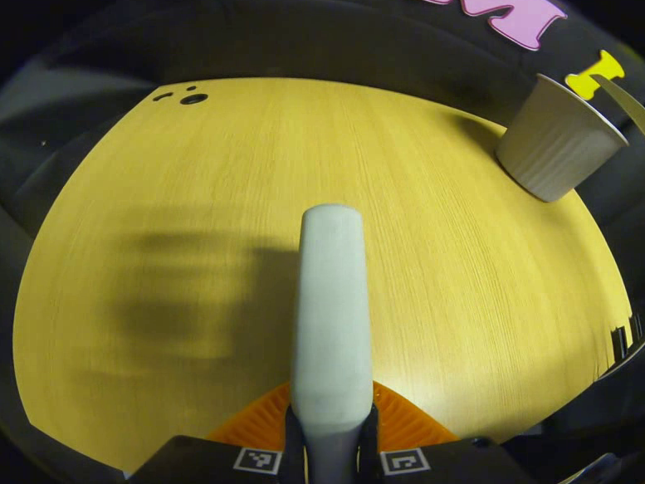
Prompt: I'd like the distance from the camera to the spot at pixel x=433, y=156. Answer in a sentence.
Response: The z-distance from the camera to the spot at pixel x=433, y=156 is 39.7 centimeters.

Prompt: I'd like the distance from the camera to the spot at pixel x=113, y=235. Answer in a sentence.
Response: The z-distance from the camera to the spot at pixel x=113, y=235 is 23.0 centimeters.

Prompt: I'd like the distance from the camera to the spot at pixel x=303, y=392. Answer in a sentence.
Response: The z-distance from the camera to the spot at pixel x=303, y=392 is 9.6 centimeters.

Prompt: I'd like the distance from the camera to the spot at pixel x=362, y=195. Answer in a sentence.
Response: The z-distance from the camera to the spot at pixel x=362, y=195 is 31.1 centimeters.

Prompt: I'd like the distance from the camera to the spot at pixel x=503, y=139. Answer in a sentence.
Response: The z-distance from the camera to the spot at pixel x=503, y=139 is 43.1 centimeters.

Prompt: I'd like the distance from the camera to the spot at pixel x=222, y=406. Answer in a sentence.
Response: The z-distance from the camera to the spot at pixel x=222, y=406 is 16.1 centimeters.

